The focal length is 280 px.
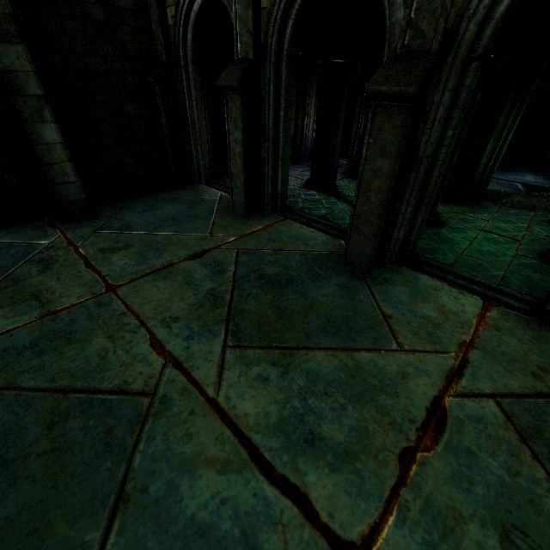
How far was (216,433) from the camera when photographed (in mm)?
2541

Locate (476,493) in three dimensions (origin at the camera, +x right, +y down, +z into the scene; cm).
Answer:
(163, 177, 222)

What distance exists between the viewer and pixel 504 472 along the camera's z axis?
7.71 ft

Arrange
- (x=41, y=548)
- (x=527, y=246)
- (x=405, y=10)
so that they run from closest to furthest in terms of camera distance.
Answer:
(x=41, y=548), (x=405, y=10), (x=527, y=246)

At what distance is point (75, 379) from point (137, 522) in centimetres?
163

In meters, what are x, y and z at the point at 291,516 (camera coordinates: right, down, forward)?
(0.13, 1.82, 2.07)

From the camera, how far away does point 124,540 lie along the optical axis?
1.93 meters

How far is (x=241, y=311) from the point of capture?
3.90 metres

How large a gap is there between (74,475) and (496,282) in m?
6.45

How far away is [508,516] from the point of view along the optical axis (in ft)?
6.90

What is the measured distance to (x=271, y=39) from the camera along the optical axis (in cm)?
498

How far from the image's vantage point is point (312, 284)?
4488 mm

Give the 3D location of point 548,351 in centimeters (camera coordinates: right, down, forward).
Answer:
(345, 96, 346)

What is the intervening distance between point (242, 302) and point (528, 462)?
3409 millimetres

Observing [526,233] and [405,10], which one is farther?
[526,233]

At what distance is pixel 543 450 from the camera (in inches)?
98.3

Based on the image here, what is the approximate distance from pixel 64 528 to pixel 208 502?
1.01 metres

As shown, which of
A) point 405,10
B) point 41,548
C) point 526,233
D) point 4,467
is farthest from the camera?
point 526,233

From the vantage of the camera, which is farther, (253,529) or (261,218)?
(261,218)

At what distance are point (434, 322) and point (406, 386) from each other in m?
1.26

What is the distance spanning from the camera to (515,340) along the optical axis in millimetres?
3592

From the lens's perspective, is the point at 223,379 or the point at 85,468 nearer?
the point at 85,468

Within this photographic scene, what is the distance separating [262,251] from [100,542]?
4.23 metres
